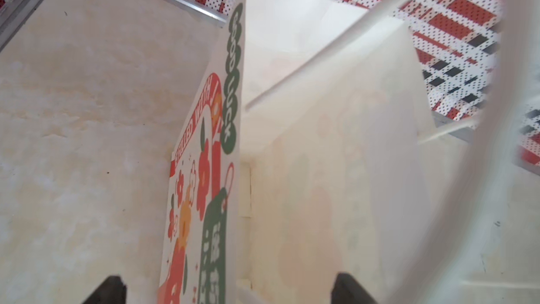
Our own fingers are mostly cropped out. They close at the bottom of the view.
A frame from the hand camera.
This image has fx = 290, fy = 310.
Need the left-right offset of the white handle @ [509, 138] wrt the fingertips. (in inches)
right 2.0
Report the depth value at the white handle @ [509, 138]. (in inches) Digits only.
2.0
